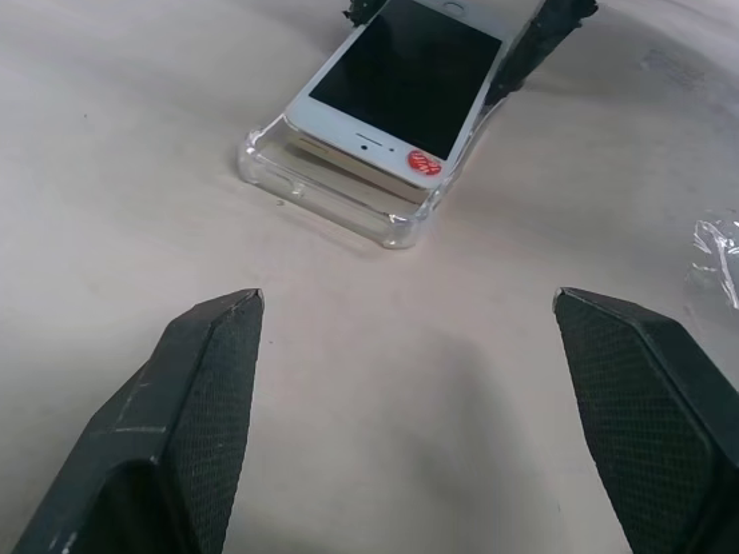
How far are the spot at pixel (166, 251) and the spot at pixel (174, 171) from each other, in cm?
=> around 2.9 cm
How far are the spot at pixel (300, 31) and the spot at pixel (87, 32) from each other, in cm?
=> around 7.5 cm
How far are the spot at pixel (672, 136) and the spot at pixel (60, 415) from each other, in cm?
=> around 24.0 cm
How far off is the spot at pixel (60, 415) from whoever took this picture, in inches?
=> around 3.6 in
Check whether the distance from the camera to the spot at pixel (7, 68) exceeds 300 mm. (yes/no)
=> no
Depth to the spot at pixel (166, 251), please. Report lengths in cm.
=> around 12.4 cm
